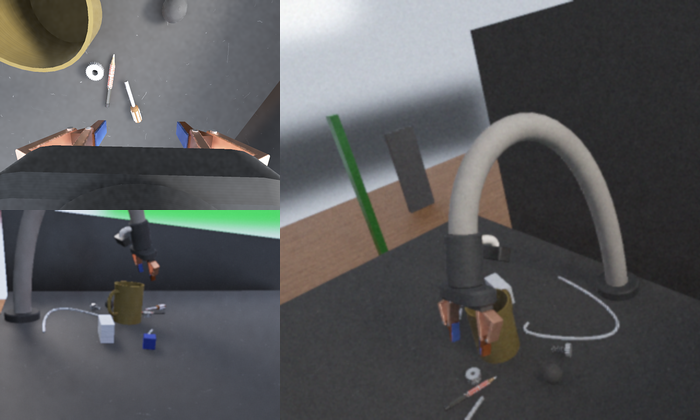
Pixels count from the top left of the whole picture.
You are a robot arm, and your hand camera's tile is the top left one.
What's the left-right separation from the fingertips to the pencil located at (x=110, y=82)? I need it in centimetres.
Left 5.4 cm.

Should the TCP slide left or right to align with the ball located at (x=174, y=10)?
Right.

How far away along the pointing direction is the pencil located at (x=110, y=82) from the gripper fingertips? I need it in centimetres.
10.1 cm.

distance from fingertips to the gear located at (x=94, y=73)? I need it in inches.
5.1 in.

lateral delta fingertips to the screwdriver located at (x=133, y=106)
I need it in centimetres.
Left 1.5 cm.

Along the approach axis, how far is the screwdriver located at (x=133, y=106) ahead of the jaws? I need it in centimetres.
12.4 cm.

